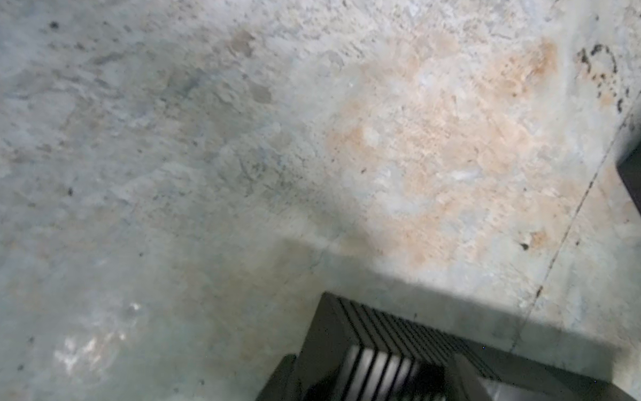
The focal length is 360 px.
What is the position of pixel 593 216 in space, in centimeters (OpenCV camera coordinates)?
(11.0, 0.6, 13.3)

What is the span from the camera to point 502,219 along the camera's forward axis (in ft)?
0.407

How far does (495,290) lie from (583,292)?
0.044 m

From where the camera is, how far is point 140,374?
0.108 meters

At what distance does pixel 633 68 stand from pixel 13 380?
0.725 ft

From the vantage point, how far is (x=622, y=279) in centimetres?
14.1

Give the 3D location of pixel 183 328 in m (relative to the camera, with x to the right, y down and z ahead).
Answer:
(-0.037, 0.032, 0.108)

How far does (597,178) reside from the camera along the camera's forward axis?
0.131 meters

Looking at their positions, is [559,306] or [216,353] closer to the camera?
[216,353]

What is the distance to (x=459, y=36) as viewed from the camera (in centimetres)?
11.0

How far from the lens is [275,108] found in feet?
0.338

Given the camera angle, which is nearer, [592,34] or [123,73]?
[123,73]

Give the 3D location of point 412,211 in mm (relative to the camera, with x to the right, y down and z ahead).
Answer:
(31, 3, 116)

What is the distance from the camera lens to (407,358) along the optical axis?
0.294 ft

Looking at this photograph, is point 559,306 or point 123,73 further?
point 559,306

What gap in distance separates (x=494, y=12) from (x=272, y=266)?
106mm

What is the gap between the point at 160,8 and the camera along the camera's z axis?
0.308 ft

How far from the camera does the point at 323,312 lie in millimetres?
108

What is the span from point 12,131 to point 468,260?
0.433ft

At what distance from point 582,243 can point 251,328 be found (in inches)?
5.03

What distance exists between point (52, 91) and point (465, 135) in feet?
0.377
